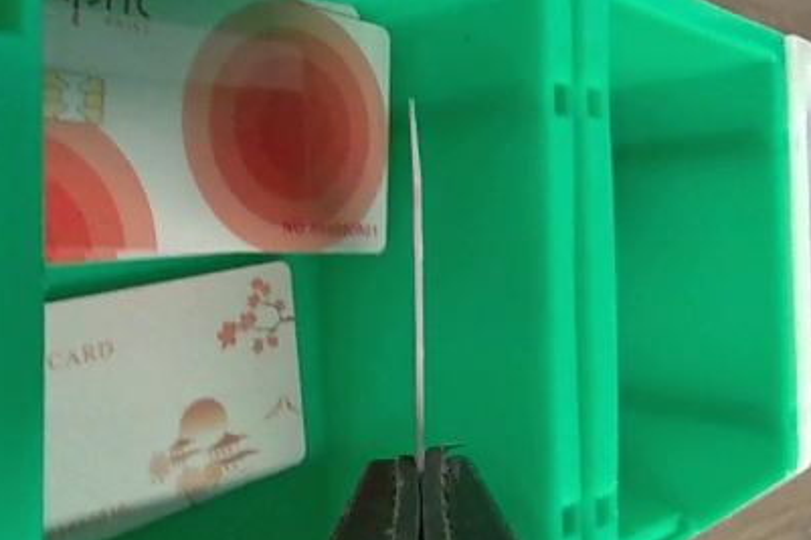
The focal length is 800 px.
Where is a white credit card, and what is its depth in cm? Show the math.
Pixel: (172, 379)
Endpoints: (144, 285), (184, 506)
Apparent size = √((184 − 144)² + (506 − 285)²) = 225 px
Actual size ≈ 5.4 cm
Distance = focal length × actual size / apparent size = 800 × 5.4 / 225 = 19.2 cm
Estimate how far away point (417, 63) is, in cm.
19.0
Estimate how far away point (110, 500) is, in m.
0.17
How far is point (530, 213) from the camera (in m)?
0.17
